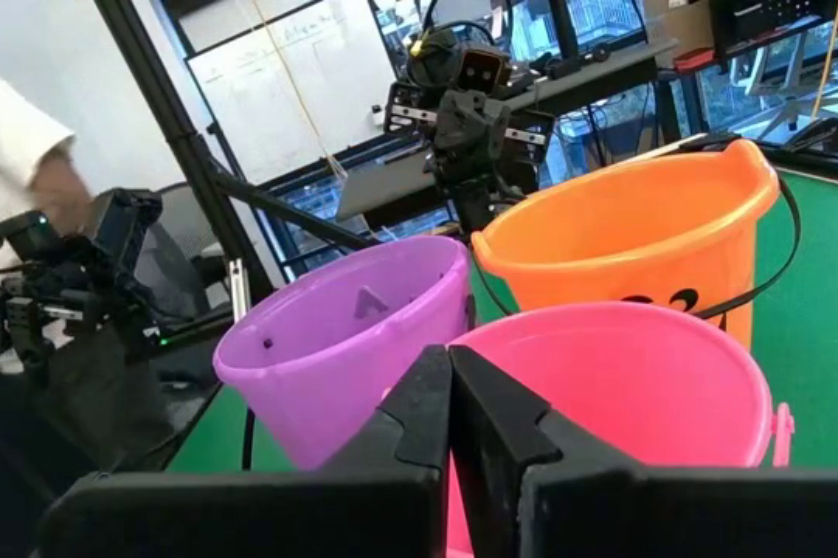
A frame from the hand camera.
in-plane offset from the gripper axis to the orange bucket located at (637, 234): Right 156 mm; down 40 mm
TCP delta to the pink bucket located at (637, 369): Right 97 mm; down 65 mm; forward 110 mm
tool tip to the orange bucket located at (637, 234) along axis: 256 mm
